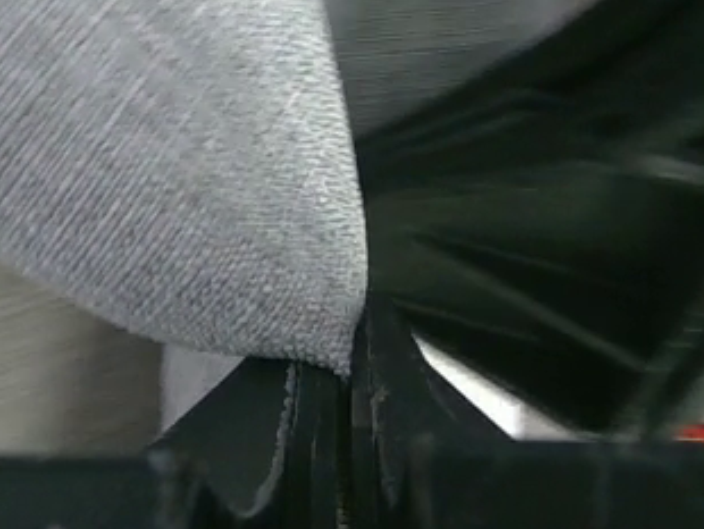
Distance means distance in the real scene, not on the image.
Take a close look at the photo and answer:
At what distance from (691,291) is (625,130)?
0.030 m

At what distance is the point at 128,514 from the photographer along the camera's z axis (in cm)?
3.3

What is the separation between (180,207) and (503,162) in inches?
2.04

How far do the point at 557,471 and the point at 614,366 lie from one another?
0.431 feet

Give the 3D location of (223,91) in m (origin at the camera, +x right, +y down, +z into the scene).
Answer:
(-0.017, -0.022, 0.114)

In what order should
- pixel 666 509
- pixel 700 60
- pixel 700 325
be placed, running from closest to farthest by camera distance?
pixel 666 509 < pixel 700 60 < pixel 700 325

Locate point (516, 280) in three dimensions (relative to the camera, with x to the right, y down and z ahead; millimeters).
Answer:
(28, 3, 154)

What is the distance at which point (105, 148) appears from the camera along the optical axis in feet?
0.372

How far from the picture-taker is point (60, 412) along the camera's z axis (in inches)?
7.57

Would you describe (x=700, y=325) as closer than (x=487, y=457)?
No

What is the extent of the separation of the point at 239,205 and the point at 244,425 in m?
0.037

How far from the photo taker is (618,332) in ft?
0.495

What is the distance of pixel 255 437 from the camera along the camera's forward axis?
8.4 cm

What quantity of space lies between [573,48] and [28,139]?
0.084 meters

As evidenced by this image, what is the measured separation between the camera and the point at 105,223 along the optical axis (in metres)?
0.115

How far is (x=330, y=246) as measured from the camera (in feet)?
0.389

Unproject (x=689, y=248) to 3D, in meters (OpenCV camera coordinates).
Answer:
(0.052, -0.003, 0.138)

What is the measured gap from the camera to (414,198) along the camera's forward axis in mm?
149

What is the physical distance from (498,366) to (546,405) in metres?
0.011

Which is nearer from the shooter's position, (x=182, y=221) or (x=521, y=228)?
(x=182, y=221)

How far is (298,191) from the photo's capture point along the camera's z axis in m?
0.116

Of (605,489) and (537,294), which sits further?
(537,294)

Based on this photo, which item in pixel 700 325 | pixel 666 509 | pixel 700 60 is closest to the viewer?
pixel 666 509
